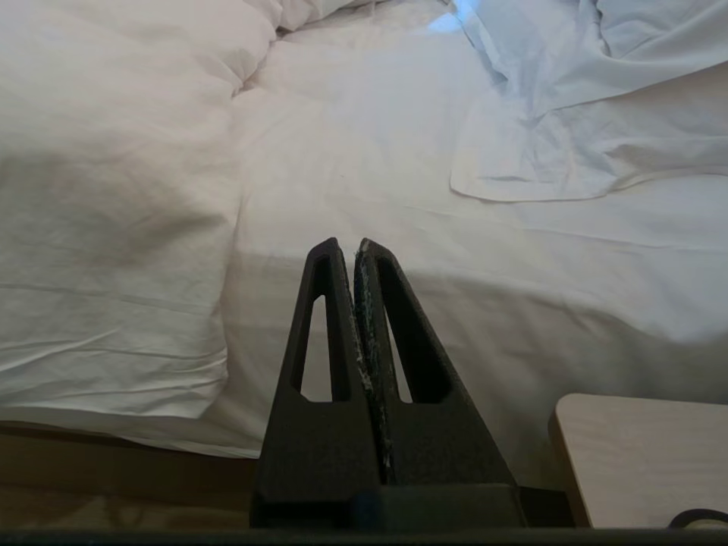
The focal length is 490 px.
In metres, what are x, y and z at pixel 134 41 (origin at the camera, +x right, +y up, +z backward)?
(-0.199, 0.202, -0.401)

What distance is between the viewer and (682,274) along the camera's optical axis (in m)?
0.376

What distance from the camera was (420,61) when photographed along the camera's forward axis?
0.737 m

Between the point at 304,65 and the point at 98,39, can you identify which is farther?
the point at 304,65

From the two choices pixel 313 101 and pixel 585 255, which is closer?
pixel 585 255

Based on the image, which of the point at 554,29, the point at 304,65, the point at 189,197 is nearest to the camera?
the point at 189,197

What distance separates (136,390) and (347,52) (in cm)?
62.6

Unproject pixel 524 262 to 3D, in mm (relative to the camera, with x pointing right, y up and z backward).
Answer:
(121, 8, -382)

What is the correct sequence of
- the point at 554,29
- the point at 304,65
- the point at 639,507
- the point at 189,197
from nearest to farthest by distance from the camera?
the point at 639,507 → the point at 189,197 → the point at 554,29 → the point at 304,65

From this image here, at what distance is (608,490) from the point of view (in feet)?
0.928

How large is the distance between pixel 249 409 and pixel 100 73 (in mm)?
313

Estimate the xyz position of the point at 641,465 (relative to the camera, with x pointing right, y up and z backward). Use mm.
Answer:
(162, -114, -298)

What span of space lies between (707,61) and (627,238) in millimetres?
156

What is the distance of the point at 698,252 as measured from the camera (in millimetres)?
384

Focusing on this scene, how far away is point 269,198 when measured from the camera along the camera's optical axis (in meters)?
0.404

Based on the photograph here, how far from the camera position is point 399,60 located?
738 millimetres

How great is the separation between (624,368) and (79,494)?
2.810 ft

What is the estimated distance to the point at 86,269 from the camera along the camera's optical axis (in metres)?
0.335

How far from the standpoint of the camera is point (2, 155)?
30.2 centimetres

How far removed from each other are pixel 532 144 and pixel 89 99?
0.375 meters

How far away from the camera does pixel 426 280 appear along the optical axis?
0.376 metres

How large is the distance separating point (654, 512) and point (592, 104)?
1.070 ft

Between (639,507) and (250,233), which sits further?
(250,233)
